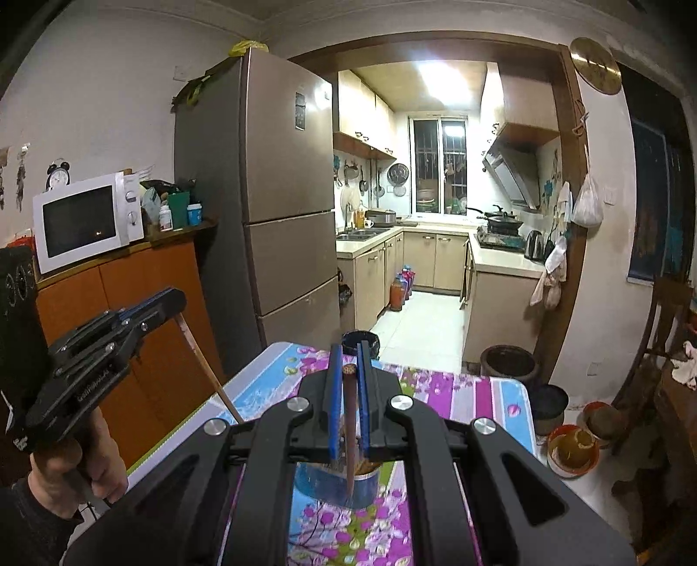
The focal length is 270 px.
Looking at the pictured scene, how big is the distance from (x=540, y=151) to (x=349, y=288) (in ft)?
6.024

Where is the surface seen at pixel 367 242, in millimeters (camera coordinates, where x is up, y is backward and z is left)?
(368, -2154, -143)

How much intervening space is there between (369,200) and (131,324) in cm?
343.6

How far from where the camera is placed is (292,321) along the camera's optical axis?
1.123 m

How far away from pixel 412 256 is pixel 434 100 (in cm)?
190.6

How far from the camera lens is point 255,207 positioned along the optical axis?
0.857 m

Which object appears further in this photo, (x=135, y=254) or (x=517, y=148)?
(x=517, y=148)

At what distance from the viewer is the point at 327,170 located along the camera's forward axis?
1197mm

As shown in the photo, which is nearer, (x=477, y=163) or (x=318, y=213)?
(x=318, y=213)

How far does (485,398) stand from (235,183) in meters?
1.014

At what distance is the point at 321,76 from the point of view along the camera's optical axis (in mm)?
1522

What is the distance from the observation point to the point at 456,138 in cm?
288.1

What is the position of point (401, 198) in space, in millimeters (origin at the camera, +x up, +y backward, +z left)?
(1169, -3311, -677)

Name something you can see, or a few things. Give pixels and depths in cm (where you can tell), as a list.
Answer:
- wooden chair (658, 340)
- darker chopstick (351, 436)
- dark bin (360, 342)
- microwave (83, 222)
- orange cabinet (144, 296)
- pot (508, 362): 144.0 cm

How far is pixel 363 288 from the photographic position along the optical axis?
2018 mm

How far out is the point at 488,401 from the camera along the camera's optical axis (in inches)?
21.32

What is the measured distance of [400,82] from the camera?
199.5 cm

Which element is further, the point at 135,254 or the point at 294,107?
the point at 294,107
